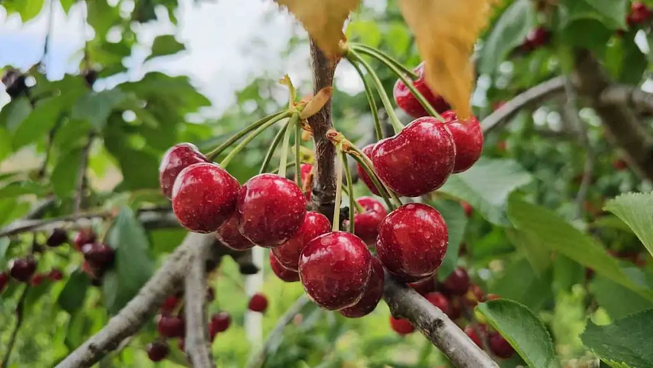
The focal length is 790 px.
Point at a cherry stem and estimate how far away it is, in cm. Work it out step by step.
Pixel: (401, 76)
Endpoints: (356, 45), (444, 119)
Apparent size = sqrt((444 - 356)^2 + (119 - 45)^2) = 115 px
Real size ≈ 3.6 cm
Depth = focal length * real size / apparent size = 790 * 3.6 / 115 = 24.7 cm
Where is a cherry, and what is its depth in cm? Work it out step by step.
Pixel: (416, 158)
Endpoints: (380, 178), (452, 136)
Apparent size = sqrt((452 - 380)^2 + (178 - 136)^2) = 83 px
Real size ≈ 2.4 cm
Depth = focal length * real size / apparent size = 790 * 2.4 / 83 = 22.8 cm
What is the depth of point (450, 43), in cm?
15.2
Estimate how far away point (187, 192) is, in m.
0.230
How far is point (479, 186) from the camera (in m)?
0.308
